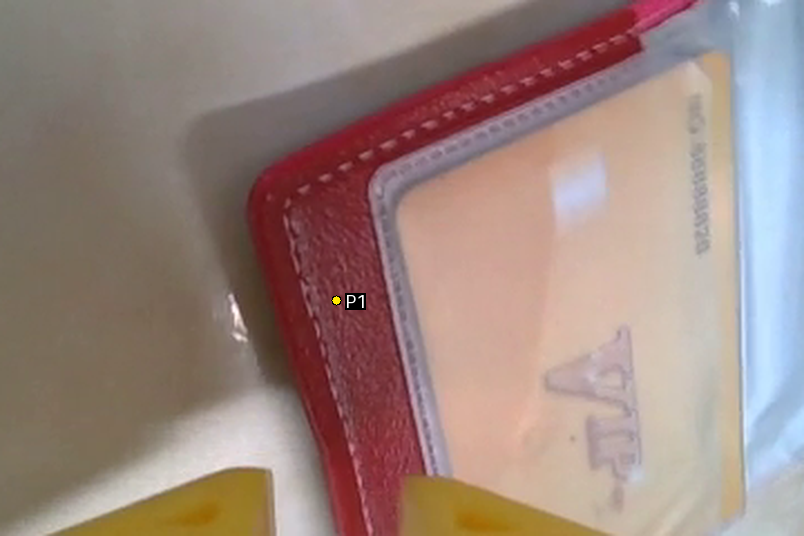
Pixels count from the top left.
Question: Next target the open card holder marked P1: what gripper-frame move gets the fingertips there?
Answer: Left by 0 cm; up by 2 cm; forward by 1 cm

